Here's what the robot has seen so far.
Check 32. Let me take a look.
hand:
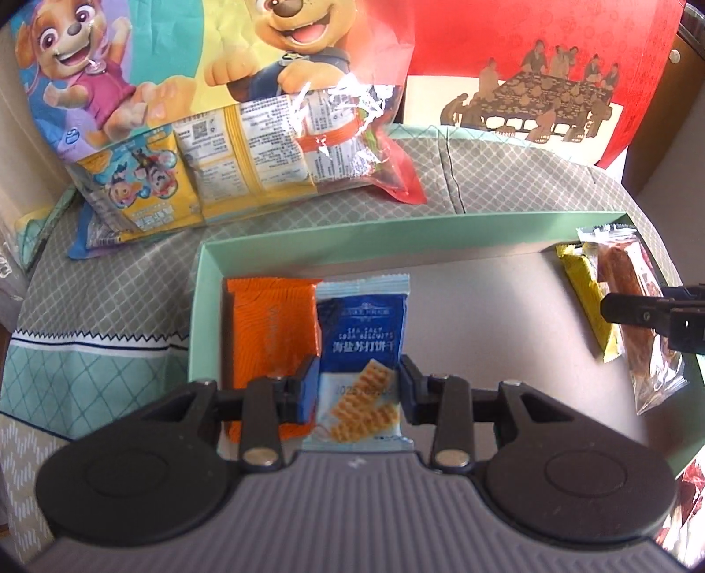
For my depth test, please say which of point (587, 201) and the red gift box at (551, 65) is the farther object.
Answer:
point (587, 201)
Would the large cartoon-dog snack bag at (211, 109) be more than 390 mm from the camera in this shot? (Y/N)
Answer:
N
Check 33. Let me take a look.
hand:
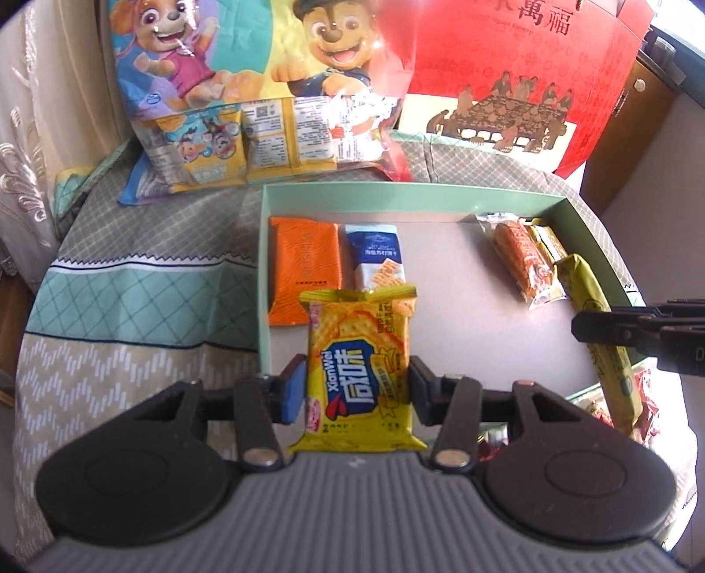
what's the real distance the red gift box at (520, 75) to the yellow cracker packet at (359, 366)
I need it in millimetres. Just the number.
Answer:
499
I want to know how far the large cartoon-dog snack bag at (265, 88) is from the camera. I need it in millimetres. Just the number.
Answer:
292
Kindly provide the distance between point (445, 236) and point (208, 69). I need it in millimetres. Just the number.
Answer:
325
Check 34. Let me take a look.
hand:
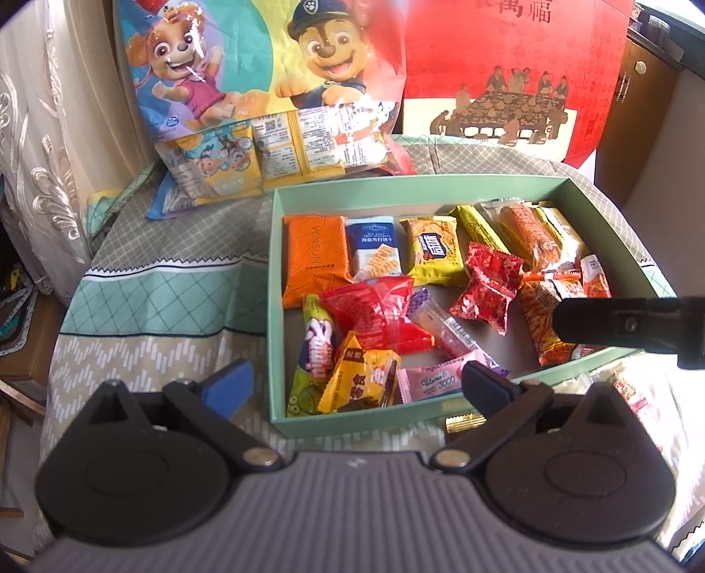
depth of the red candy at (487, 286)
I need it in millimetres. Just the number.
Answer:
277
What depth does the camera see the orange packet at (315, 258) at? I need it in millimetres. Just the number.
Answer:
310
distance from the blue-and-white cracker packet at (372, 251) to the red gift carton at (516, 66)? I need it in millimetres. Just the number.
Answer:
403
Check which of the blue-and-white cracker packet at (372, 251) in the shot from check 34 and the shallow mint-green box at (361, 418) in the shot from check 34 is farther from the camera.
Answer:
blue-and-white cracker packet
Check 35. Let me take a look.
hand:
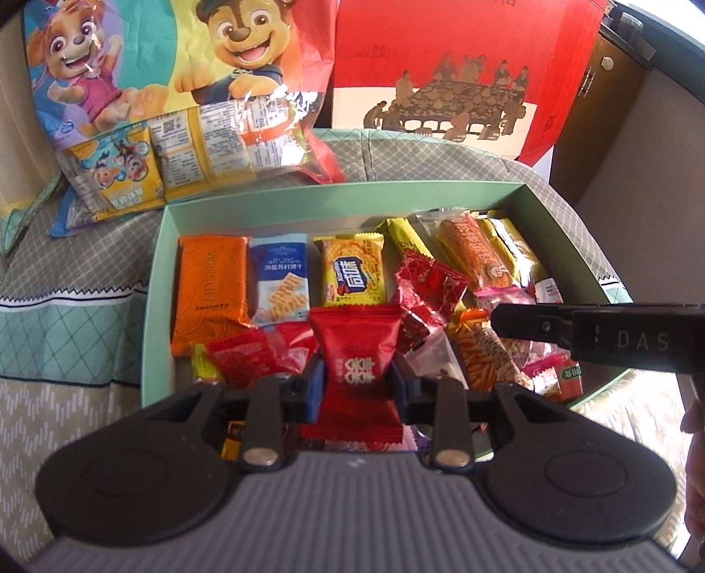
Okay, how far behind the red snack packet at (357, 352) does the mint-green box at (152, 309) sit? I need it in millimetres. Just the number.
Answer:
48
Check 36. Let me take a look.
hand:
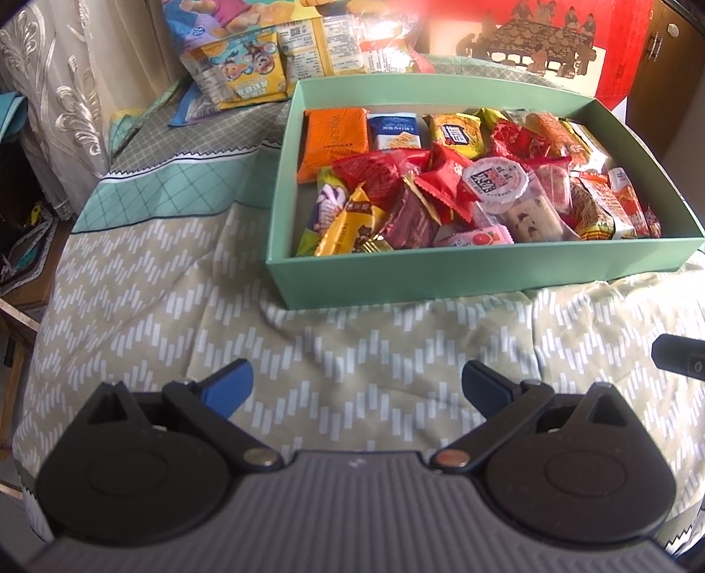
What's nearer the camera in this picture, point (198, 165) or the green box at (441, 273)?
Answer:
green box at (441, 273)
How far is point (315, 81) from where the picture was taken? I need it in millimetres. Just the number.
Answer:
297
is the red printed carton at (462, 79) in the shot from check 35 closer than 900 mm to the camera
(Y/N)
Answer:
Y
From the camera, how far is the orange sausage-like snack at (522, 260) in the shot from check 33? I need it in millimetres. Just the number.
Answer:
316
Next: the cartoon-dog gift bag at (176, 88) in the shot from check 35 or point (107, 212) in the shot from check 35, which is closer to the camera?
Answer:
cartoon-dog gift bag at (176, 88) in the shot from check 35
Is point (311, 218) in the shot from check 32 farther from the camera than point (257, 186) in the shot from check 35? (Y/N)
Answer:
N
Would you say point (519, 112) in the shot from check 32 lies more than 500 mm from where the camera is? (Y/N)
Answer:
N
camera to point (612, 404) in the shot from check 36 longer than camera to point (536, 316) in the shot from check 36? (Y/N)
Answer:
N
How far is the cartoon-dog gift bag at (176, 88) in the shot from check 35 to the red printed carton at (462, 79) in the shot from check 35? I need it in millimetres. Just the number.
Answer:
376
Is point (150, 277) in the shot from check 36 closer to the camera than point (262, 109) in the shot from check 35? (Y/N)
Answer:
Y
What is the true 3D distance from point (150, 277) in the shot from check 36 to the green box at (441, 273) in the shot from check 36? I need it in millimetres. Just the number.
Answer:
233
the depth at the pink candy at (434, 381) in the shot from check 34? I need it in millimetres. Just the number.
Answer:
235
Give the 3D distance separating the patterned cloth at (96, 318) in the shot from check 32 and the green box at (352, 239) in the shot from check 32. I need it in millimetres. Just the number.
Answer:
236
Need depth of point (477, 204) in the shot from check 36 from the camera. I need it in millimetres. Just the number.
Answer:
240
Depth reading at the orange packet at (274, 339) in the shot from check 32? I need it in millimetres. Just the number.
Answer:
205
